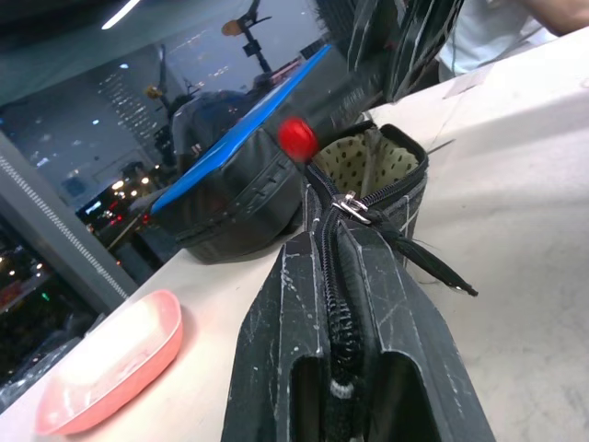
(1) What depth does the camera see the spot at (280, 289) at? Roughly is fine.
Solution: 7 cm
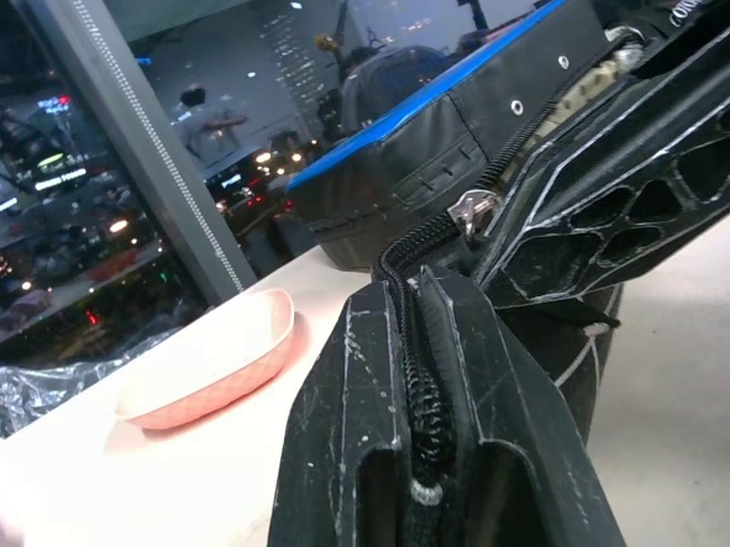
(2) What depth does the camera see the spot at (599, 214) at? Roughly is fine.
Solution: 8 cm
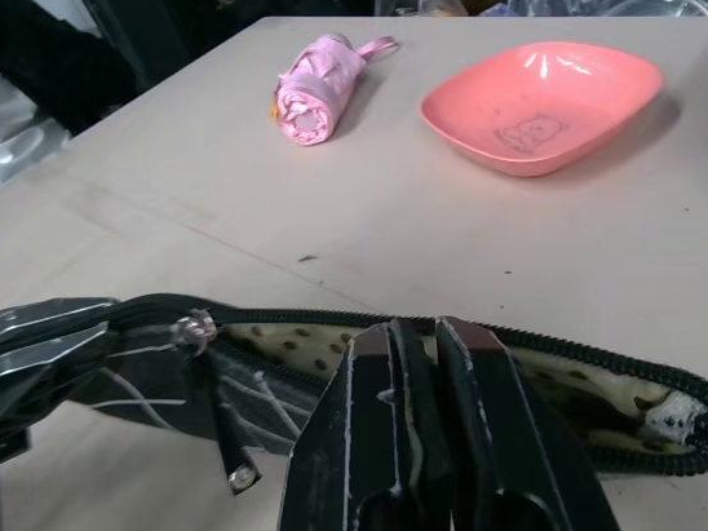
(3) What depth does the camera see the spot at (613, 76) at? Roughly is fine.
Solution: 33 cm
